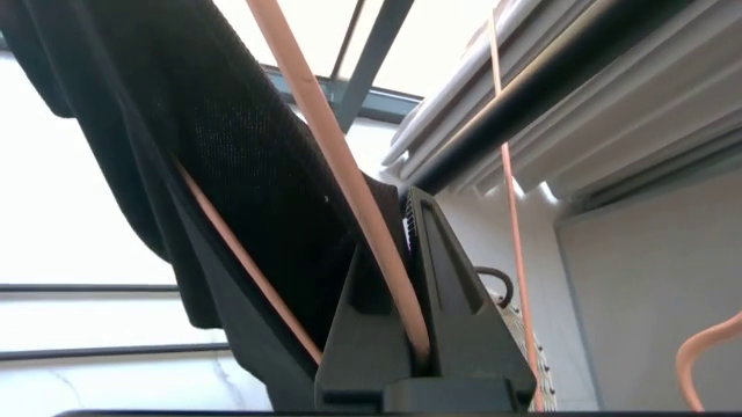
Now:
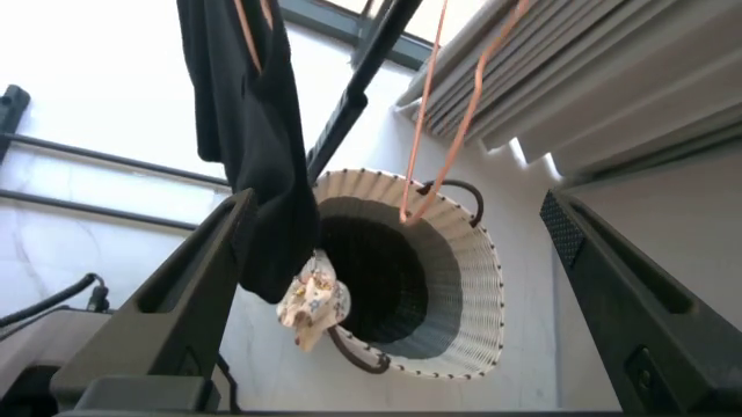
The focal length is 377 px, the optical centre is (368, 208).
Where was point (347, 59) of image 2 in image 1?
hidden
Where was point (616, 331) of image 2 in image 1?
on the gripper
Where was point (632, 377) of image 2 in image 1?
on the gripper
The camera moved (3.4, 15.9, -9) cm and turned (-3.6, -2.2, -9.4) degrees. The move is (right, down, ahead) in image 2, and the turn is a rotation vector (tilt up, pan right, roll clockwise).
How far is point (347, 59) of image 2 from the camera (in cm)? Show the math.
Same point in image 1: hidden, so can't triangulate
Depth by eye ~ 124.7 cm
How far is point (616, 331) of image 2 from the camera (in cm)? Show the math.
Same point in image 1: it moves with the camera, so can't triangulate
Depth by eye ~ 14.6 cm
